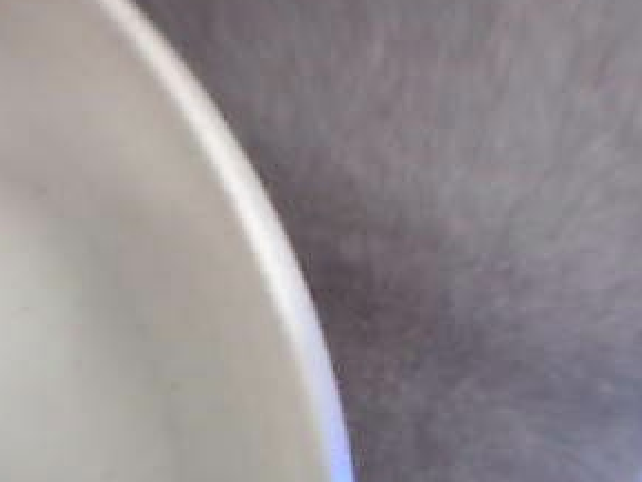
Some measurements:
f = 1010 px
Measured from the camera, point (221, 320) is 0.15 m away.
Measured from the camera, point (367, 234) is 0.21 m away.
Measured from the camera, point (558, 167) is 0.20 m away.
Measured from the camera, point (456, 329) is 0.20 m away.
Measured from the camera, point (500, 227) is 0.20 m away.
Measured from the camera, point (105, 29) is 0.14 m away.
